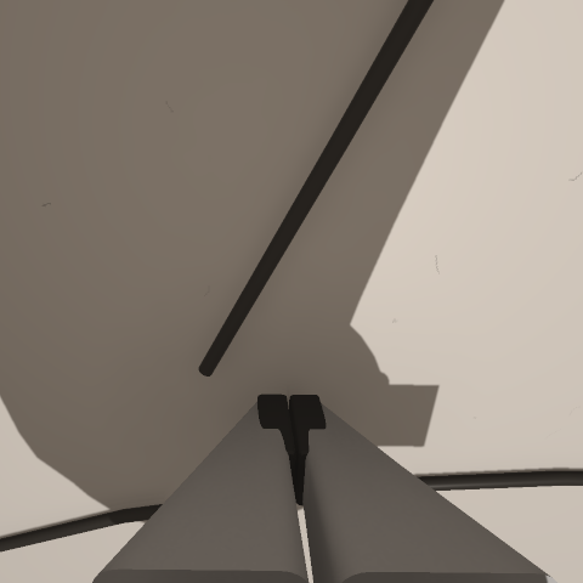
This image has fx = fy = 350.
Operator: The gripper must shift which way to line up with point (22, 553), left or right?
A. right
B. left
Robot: B
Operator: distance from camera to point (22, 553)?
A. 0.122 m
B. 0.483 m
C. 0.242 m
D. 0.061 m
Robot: A
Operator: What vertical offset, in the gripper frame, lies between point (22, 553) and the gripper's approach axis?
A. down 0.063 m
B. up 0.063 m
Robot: A
